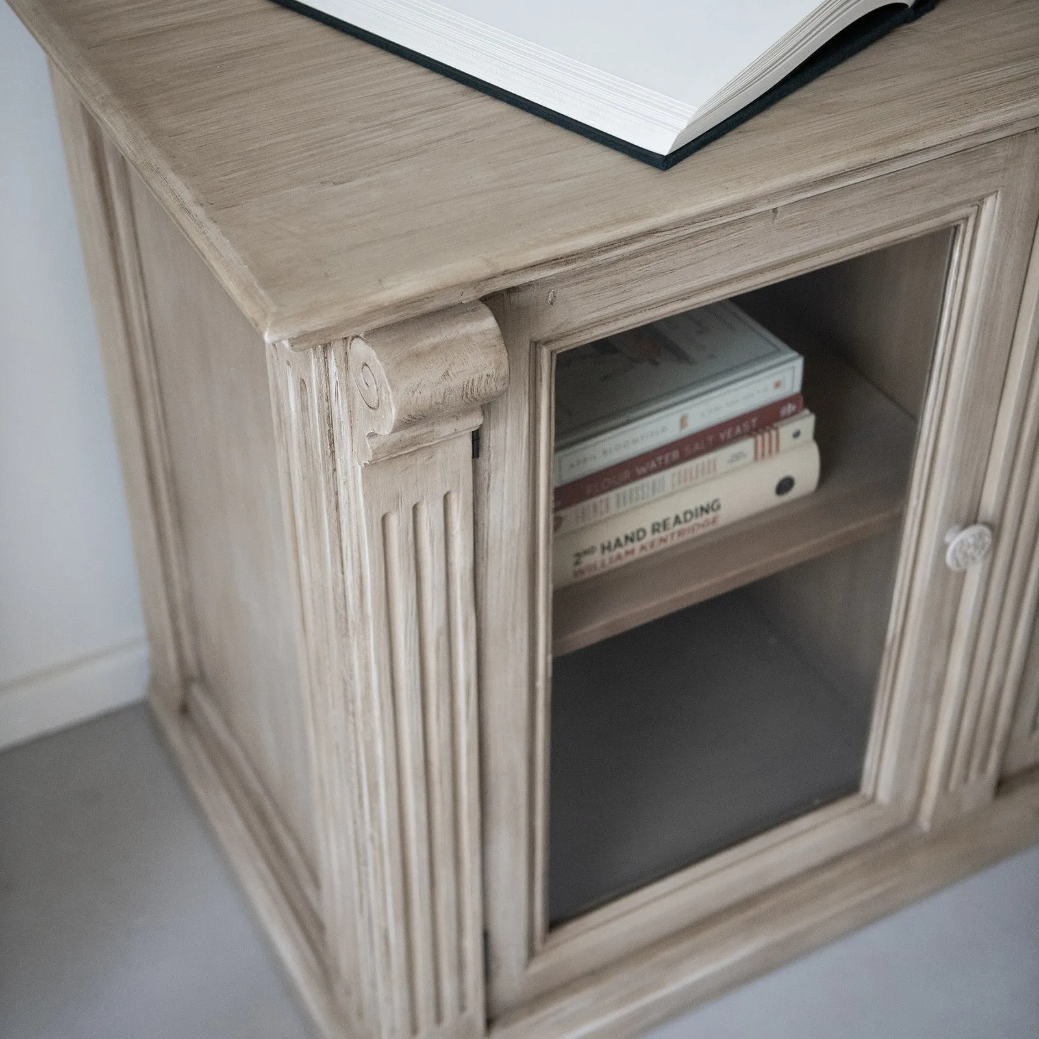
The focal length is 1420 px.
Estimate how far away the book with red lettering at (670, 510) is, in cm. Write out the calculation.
Opposite edges: (553, 566), (820, 463)
Actual size ≈ 16.4 cm
Size in the image = √((820 - 553)² + (566 - 463)²) = 286 px
Depth = focal length × actual size / size in the image = 1420 × 16.4 / 286 = 81.4 cm
